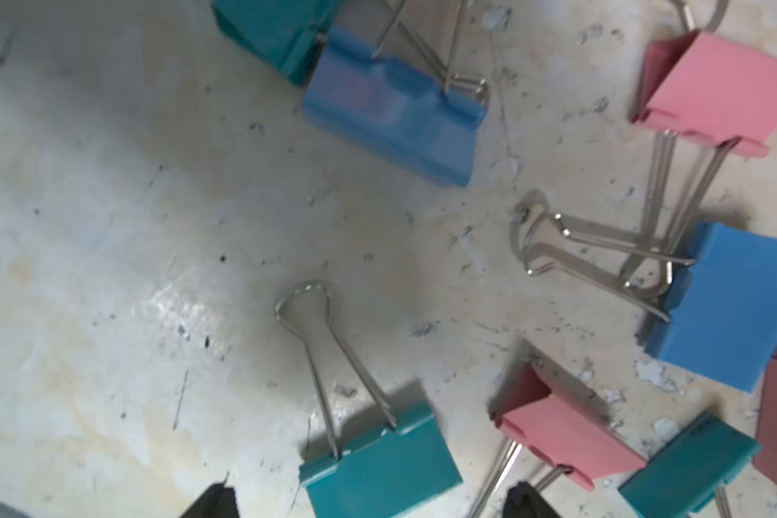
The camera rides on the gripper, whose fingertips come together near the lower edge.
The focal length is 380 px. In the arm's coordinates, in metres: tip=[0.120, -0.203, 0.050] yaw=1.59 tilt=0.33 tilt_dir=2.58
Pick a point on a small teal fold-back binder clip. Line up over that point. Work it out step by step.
Small teal fold-back binder clip: at (392, 469)
Spot straight below the gripper: (355, 410)
Gap right in the image ≈ 0.011 m
Gap up in the image ≈ -0.015 m
Image right, in the arm's axes = (cos(yaw), sin(yaw)) = (cos(1.59), sin(1.59)) = (-0.019, 1.000)
Image up, in the arm's axes = (-sin(yaw), cos(yaw)) = (-1.000, -0.019)
Move = gap right × image right + gap up × image up = 0.011 × (-0.019, 1.000) + (-0.015) × (-1.000, -0.019) = (0.015, 0.011) m
New position = tip + move = (0.120, -0.203) + (0.015, 0.011) = (0.135, -0.192) m
Distance to move = √(0.015² + 0.011²) = 0.019 m
Lined up already (within 0.02 m)? 0.019 < 0.02, so yes
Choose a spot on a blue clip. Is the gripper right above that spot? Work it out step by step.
Blue clip: at (731, 299)
Spot straight below the gripper: (355, 410)
Gap right in the image ≈ 0.134 m
Gap up in the image ≈ 0.037 m
Image right, in the arm's axes = (cos(yaw), sin(yaw)) = (cos(1.59), sin(1.59)) = (-0.019, 1.000)
Image up, in the arm's axes = (-sin(yaw), cos(yaw)) = (-1.000, -0.019)
Move = gap right × image right + gap up × image up = 0.134 × (-0.019, 1.000) + 0.037 × (-1.000, -0.019) = (-0.040, 0.133) m
New position = tip + move = (0.120, -0.203) + (-0.040, 0.133) = (0.080, -0.070) m
Distance to move = √((-0.040)² + 0.133²) = 0.139 m
Lined up (within 0.02 m)? 0.139 ≥ 0.02, so no
